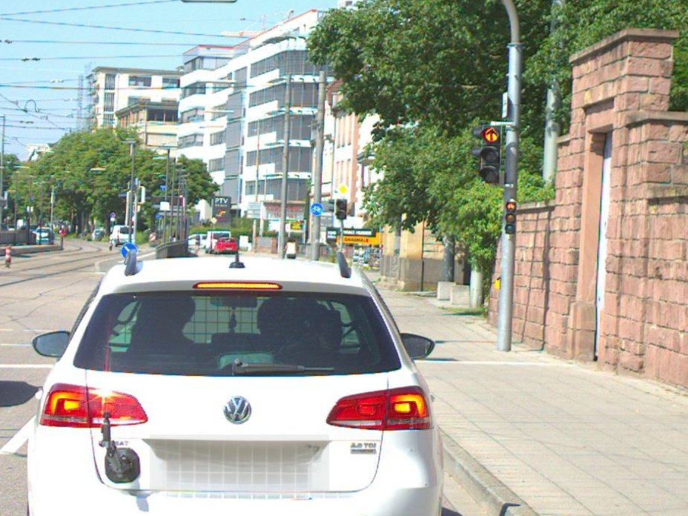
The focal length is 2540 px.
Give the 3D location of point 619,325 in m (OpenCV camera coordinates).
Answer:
(3.48, 0.86, 32.30)

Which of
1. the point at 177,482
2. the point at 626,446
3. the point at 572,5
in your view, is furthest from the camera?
the point at 572,5

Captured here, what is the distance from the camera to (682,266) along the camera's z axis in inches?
1042

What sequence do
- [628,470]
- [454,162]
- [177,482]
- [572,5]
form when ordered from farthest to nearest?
[454,162]
[572,5]
[628,470]
[177,482]

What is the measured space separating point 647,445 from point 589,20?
2622 centimetres

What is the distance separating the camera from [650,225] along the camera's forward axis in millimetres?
28650

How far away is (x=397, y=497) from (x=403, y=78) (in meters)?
39.2

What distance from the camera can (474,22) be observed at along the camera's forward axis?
4713cm

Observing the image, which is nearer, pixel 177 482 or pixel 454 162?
pixel 177 482

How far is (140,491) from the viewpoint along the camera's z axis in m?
9.57

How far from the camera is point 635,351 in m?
29.3

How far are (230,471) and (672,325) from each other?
1801cm

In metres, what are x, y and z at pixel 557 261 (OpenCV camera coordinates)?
(3.16, 0.05, 37.84)

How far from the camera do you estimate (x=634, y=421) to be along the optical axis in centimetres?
2056

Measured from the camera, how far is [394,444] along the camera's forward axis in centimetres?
976

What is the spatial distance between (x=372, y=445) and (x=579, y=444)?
874 centimetres

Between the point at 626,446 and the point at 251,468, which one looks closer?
the point at 251,468

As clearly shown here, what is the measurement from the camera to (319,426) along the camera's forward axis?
9650mm

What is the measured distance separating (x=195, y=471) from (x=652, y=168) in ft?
64.9

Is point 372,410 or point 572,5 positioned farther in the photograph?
point 572,5

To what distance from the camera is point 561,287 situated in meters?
37.3

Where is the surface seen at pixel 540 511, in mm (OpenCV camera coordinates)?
(1053, 1352, 13688)

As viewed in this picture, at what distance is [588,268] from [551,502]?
19501 mm
